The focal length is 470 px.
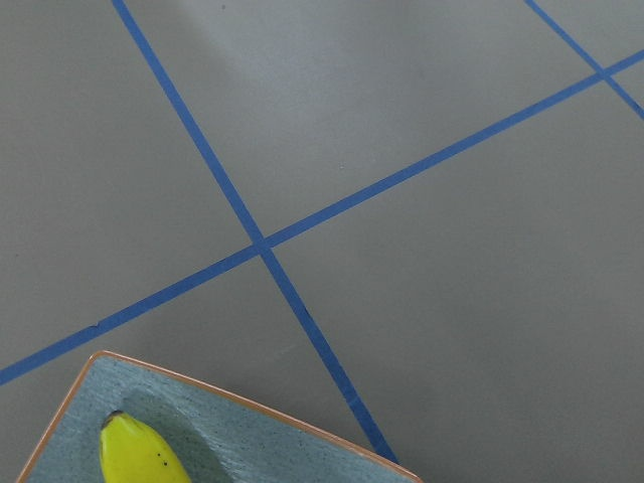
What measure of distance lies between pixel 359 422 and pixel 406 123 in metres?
0.268

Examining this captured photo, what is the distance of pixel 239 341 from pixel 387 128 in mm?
235

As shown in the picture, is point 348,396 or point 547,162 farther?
point 547,162

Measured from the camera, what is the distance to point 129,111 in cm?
41.4

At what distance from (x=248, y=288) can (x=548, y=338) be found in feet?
0.794

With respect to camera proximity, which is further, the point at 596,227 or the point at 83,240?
the point at 596,227

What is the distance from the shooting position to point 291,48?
46.1 cm

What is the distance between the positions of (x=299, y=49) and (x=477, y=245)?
255mm

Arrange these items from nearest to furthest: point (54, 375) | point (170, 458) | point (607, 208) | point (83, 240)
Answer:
point (170, 458) → point (54, 375) → point (83, 240) → point (607, 208)

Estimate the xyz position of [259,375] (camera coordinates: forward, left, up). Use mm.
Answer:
(339, 46, -96)

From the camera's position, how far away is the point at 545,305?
0.383 metres

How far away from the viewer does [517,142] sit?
44.3 cm

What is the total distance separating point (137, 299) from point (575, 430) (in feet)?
1.119

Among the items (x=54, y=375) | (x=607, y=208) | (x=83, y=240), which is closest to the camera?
(x=54, y=375)

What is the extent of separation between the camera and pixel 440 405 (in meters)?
0.344

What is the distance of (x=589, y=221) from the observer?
417 mm

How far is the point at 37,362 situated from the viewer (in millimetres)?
327

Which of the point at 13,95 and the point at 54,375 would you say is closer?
the point at 54,375

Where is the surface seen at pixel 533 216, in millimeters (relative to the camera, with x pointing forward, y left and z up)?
(414, -188, 24)

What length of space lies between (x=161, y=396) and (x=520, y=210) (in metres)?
0.327

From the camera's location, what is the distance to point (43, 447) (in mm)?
256

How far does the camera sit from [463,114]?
0.450m

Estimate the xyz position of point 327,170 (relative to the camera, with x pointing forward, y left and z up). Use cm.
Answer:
(41.1, -0.5, 6.4)
